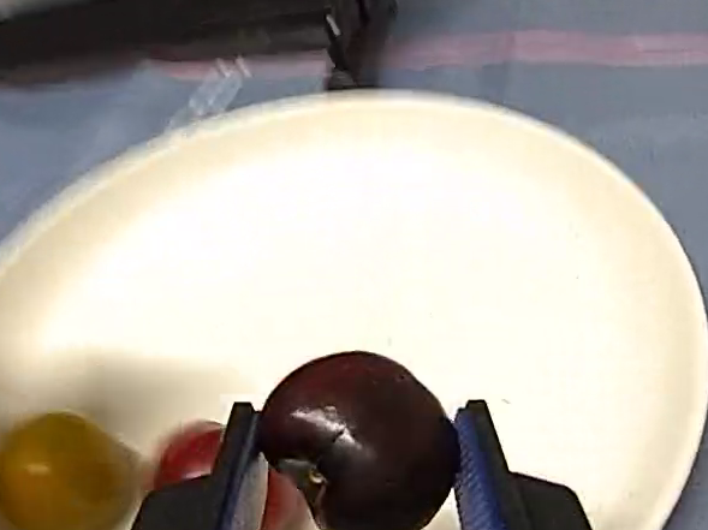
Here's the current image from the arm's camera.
Which direction, right or left, would a robot push the dark red round fruit near (350, 426) to get it to the yellow fruit near (63, 474)? -> Left.
i want the red tomato near (190, 452) where the dark red round fruit near (350, 426) is. how far left/right, up/down and forward/back in camera terms? -> Right: 4.2 cm, up: 2.6 cm, back: 7.0 cm.
Is the dark red round fruit near (350, 426) narrow enough to fit between gripper fingers that open to 6 cm? -> Yes.
